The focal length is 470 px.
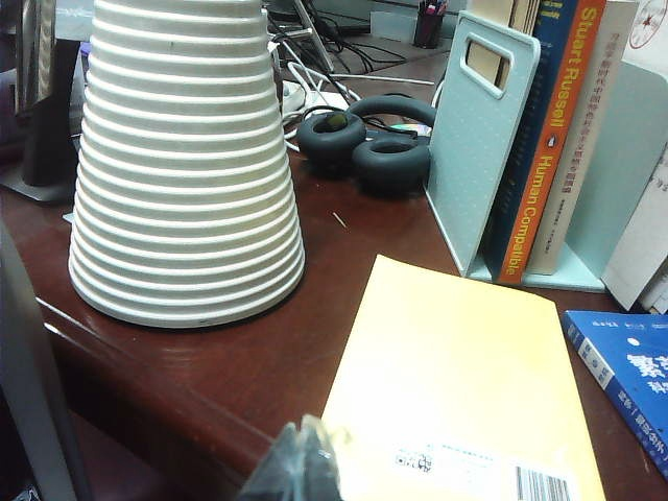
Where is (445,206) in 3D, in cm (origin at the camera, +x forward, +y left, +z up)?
(45.9, -9.9, 4.4)

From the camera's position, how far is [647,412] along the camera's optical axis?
0.874 feet

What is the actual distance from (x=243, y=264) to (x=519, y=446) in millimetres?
187

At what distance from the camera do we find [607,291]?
1.309ft

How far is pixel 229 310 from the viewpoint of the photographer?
30.3 cm

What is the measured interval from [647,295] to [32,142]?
0.523 meters

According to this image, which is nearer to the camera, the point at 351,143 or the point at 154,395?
the point at 154,395

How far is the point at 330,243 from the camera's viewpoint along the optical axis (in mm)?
419

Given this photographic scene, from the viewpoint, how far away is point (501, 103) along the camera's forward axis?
347 mm

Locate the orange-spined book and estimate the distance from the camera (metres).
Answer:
(548, 146), 0.327 metres

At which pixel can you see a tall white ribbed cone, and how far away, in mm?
(183, 157), 268 mm

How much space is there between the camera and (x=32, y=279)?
13.07 inches

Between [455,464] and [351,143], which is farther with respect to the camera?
[351,143]

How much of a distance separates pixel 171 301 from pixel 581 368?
10.54 inches

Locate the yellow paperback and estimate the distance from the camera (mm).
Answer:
(459,387), 270 mm

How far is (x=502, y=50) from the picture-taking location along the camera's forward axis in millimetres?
351

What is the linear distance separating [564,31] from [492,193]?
0.112m

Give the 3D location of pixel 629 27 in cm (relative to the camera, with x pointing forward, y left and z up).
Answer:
(30.5, -18.4, 14.4)

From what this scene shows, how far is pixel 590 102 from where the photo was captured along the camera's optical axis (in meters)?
0.327
